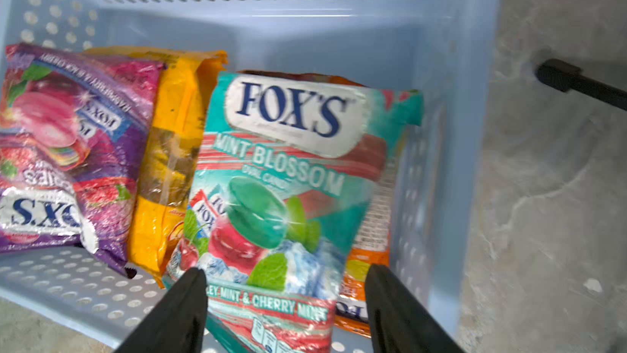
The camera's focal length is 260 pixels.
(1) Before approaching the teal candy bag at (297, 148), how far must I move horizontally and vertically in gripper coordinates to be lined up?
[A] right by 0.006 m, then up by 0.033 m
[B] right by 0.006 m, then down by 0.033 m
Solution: [A]
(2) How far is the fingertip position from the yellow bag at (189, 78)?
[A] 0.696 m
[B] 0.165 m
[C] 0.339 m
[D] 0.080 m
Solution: [B]
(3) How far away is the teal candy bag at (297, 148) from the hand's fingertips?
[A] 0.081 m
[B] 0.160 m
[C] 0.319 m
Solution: [A]
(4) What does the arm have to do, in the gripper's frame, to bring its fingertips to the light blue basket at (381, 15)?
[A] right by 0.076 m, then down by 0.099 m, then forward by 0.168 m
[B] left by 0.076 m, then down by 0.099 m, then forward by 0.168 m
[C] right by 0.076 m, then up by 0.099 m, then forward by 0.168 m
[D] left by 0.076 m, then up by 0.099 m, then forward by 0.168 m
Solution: [C]
